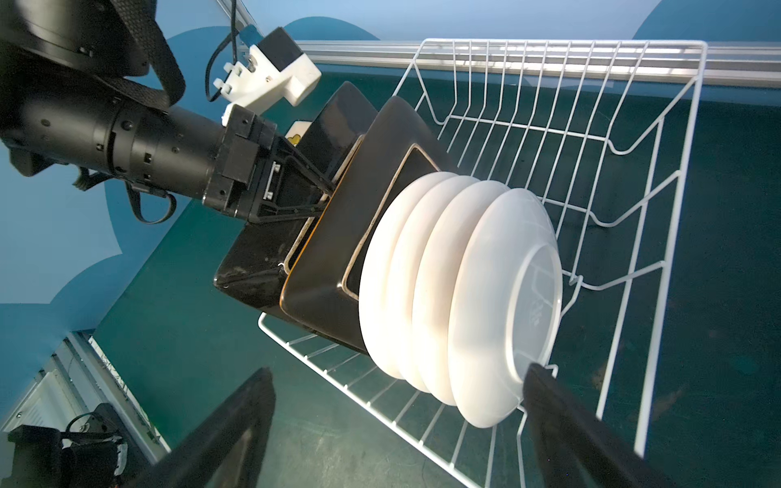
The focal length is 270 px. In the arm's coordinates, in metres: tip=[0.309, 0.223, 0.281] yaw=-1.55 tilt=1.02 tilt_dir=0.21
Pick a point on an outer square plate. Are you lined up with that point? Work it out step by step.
Outer square plate: at (253, 270)
Where the gripper would land if lowered vertically: (442, 384)
Gap right in the picture: about -0.138 m
Gap up in the picture: about 0.078 m
Picture right, in the arm's axes = (cos(yaw), sin(yaw)) = (cos(-1.55), sin(-1.55)) = (0.021, -1.000)
Picture up, in the arm's axes = (-sin(yaw), cos(yaw)) = (1.000, 0.021)
Move = gap right * picture right + gap up * picture up = -0.138 * (0.021, -1.000) + 0.078 * (1.000, 0.021) = (0.075, 0.140) m
Target = tip + move = (0.309, 0.223) + (0.075, 0.140) = (0.384, 0.363) m
Length of the move = sqrt(0.075^2 + 0.140^2) = 0.159 m
Lined up (within 0.02 m)? 0.159 >= 0.02, so no
